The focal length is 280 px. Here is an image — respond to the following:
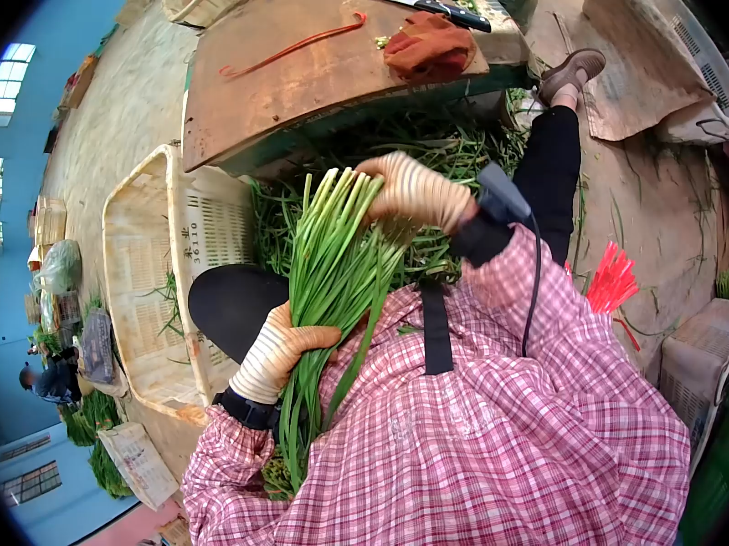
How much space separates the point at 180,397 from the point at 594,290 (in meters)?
1.156

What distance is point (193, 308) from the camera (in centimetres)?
40.2

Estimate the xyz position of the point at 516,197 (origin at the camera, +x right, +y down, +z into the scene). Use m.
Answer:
(0.152, -0.076, 0.243)

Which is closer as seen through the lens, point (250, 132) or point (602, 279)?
point (250, 132)

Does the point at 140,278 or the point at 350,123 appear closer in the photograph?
the point at 350,123

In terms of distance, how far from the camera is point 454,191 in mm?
274

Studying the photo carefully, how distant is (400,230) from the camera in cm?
35.7

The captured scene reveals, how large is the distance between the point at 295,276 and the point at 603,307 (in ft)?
2.408

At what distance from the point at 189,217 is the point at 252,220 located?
0.790ft

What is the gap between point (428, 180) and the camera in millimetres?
278

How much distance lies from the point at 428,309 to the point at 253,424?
0.895ft

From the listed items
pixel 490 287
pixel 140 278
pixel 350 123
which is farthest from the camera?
pixel 140 278

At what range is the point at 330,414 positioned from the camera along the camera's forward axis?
368 millimetres

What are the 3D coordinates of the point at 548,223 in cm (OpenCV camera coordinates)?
(33.7, -9.3, 42.7)

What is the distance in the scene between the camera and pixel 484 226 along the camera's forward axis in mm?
272

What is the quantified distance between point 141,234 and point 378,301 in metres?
0.923

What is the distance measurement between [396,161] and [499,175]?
11.5 cm

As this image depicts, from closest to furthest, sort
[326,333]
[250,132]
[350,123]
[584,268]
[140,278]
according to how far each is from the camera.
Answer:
[326,333], [250,132], [350,123], [584,268], [140,278]

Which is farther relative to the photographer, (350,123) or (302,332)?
(350,123)

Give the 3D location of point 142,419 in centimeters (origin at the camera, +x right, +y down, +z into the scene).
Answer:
(-156.9, 101.9, 129.4)

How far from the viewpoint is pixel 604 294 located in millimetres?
516

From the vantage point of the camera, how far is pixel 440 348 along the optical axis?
0.313 meters

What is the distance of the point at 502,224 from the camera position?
0.268 metres
